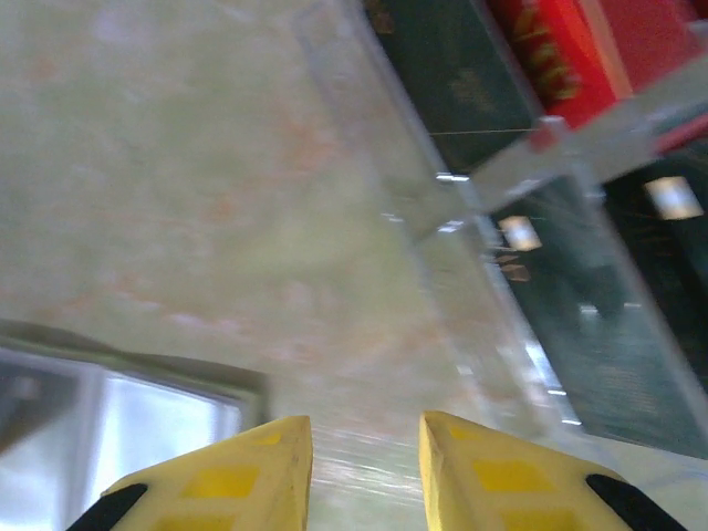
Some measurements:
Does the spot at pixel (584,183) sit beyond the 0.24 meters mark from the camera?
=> no
